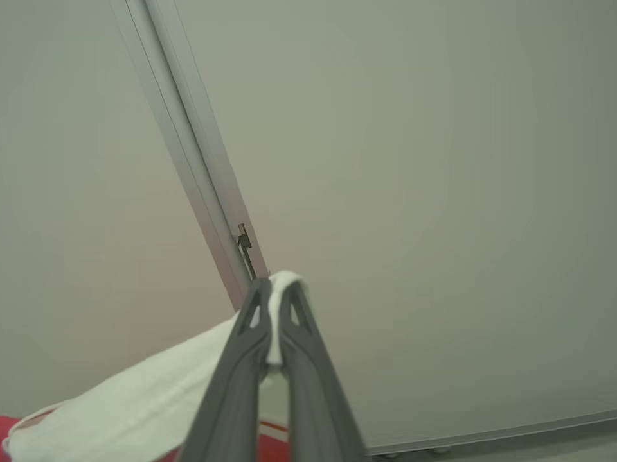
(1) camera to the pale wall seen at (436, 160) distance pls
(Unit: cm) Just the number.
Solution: 39.3
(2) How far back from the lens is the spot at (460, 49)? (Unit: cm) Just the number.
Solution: 36.2
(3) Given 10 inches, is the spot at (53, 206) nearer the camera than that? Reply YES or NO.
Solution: NO
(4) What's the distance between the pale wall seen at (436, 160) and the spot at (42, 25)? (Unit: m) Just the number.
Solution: 0.499
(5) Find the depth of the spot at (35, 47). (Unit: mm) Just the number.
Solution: 359
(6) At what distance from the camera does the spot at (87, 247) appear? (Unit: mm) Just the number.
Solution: 427
